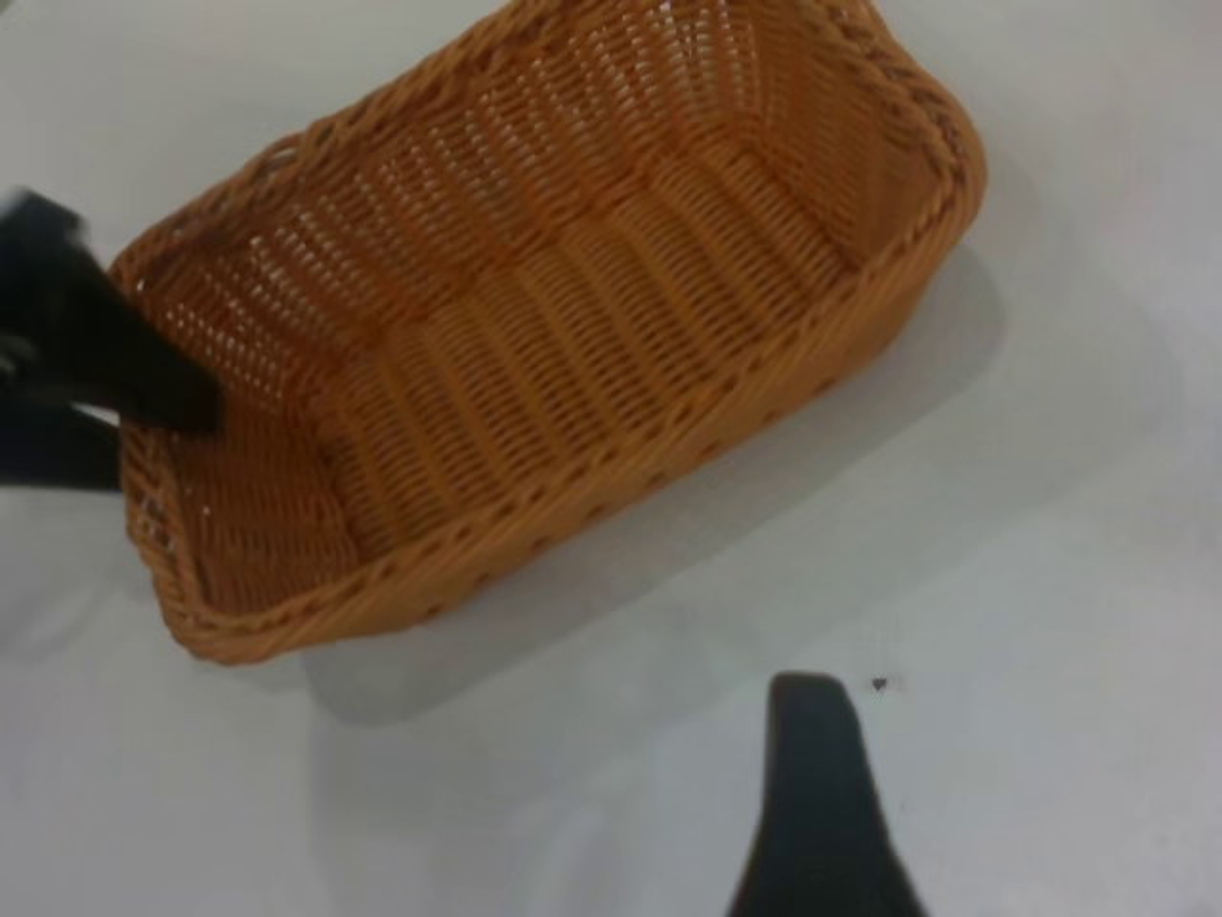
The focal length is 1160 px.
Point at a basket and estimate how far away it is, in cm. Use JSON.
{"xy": [554, 325], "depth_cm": 45.2}
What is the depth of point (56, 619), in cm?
49.0
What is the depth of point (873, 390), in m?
0.411
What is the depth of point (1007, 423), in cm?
39.0
